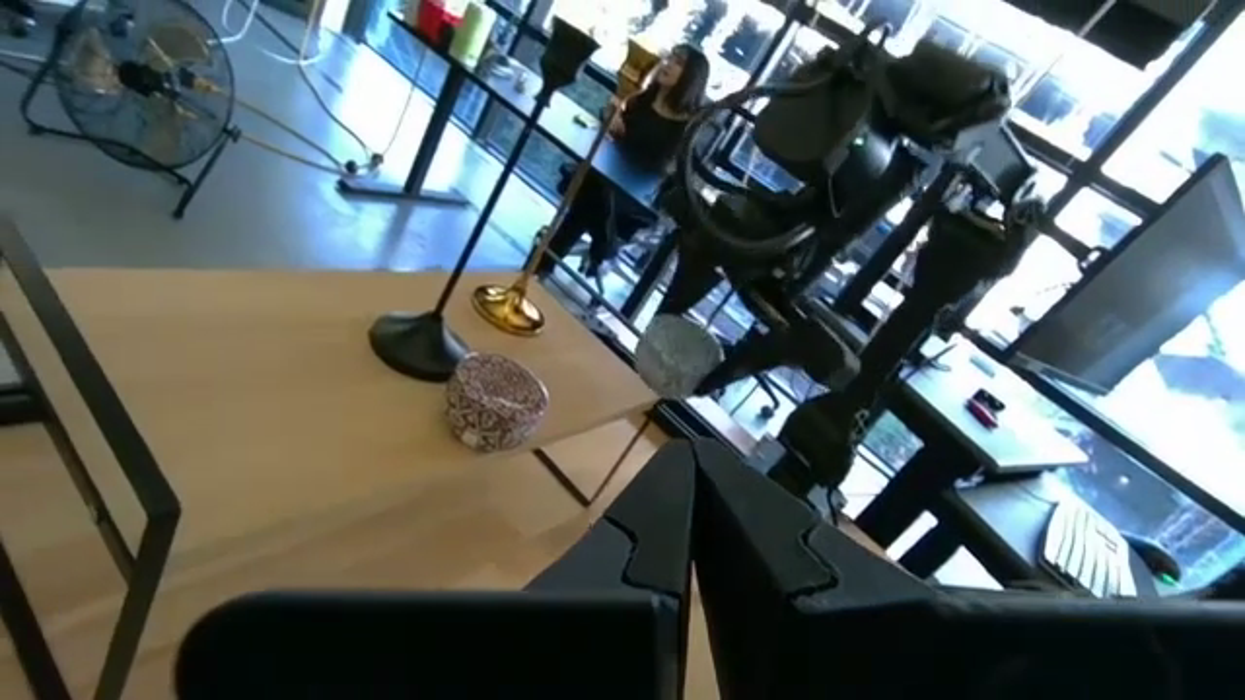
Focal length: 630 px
Judging by the image, how wide do you think the purple patterned holder is, in centimetres?

5.7

What's the distance from my viewpoint to the purple patterned holder, in centimetres?

38.8

